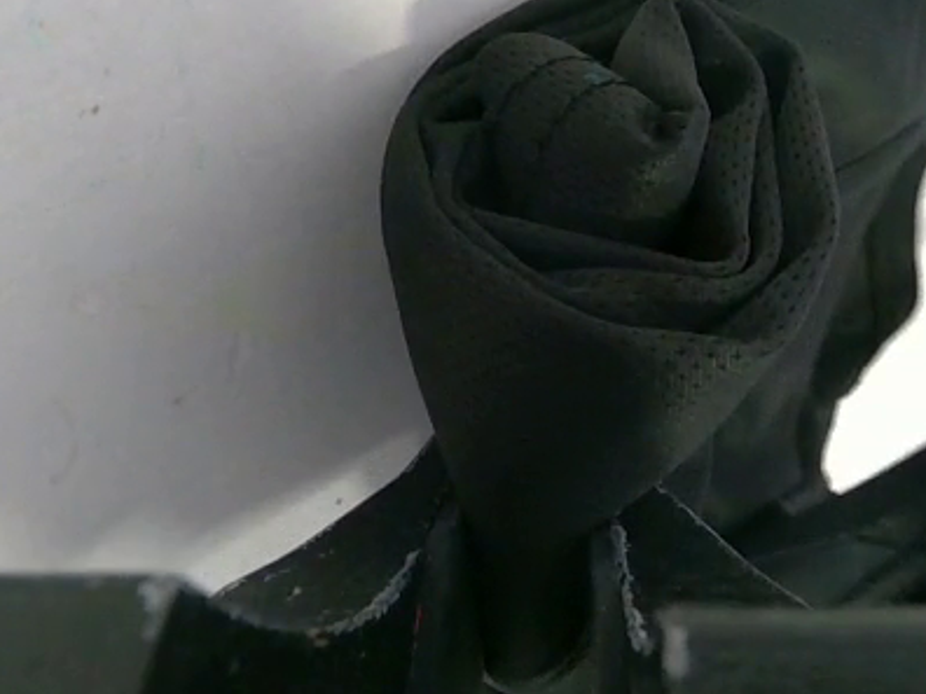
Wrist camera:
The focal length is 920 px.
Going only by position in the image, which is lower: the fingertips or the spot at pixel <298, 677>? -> The spot at pixel <298, 677>
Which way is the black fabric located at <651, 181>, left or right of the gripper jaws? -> Right
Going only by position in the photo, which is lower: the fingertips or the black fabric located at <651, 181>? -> The fingertips
